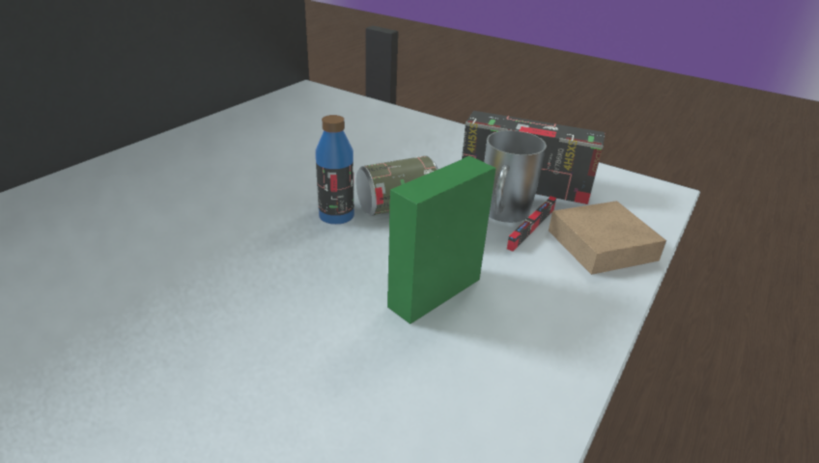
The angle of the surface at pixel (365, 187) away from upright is 1 degree.
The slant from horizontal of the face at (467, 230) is 90 degrees.
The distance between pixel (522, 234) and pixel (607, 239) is 111mm.
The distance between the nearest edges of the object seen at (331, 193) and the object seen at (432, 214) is 175mm.
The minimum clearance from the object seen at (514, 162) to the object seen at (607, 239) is 39mm.
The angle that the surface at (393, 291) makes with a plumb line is 0 degrees.
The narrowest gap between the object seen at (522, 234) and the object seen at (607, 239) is 17mm.
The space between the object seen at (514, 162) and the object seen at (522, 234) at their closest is 11mm.
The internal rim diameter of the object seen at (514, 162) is 81mm.
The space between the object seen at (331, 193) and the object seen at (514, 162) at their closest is 190mm.
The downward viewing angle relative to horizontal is 34 degrees.
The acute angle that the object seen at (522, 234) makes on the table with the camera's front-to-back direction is 34 degrees.
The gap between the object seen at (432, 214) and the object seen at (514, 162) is 99mm.
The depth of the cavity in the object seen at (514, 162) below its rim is 110mm.
